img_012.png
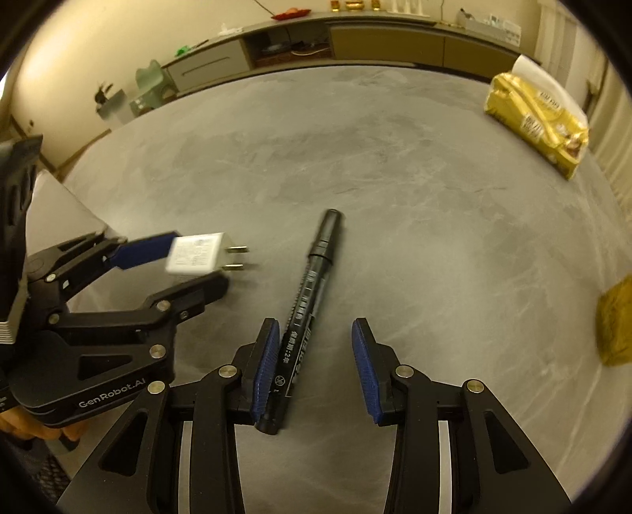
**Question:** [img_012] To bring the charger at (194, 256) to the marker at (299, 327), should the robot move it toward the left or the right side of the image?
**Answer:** right

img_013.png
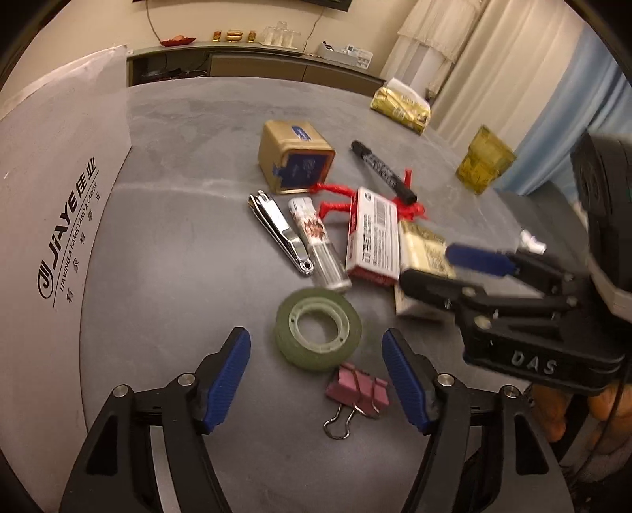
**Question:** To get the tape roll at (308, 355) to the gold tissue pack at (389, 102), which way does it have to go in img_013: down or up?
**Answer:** up

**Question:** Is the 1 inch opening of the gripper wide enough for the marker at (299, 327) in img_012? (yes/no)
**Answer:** Yes

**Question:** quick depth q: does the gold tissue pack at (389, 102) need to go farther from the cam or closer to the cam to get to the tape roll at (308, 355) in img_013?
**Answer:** closer

